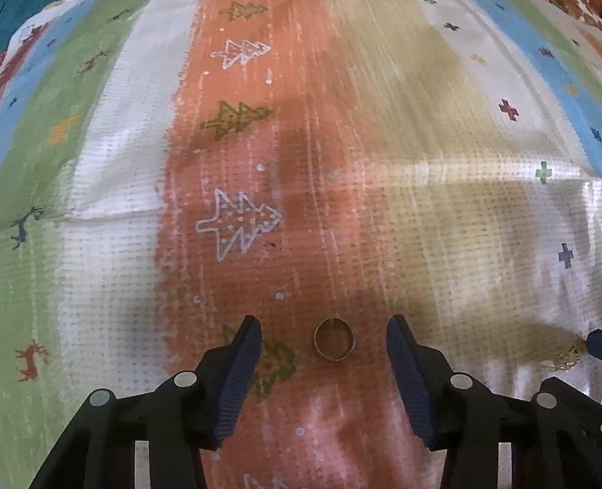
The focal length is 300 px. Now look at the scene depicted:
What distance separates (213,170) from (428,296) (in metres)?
0.125

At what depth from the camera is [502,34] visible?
214mm

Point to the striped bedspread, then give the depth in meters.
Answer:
(417, 130), 0.159 meters

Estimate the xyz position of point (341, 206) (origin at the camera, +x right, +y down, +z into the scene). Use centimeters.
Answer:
(2.0, -1.8, 14.7)

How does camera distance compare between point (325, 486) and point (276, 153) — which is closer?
point (325, 486)

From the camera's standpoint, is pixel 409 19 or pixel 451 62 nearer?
pixel 451 62

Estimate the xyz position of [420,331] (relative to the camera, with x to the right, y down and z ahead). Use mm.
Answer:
(55, 40, 129)

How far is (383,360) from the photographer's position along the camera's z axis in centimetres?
12.5

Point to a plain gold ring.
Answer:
[334,338]

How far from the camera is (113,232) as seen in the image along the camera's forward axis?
0.138 metres

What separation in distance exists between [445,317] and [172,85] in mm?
215

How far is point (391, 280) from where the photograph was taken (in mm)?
136

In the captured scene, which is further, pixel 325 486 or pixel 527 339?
pixel 527 339

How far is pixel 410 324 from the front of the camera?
13.0 cm

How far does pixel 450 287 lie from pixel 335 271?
0.057 meters

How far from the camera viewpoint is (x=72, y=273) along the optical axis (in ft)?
0.424

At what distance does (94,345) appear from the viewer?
0.119m

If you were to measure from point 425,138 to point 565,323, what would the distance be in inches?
5.53

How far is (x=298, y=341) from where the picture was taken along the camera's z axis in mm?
128
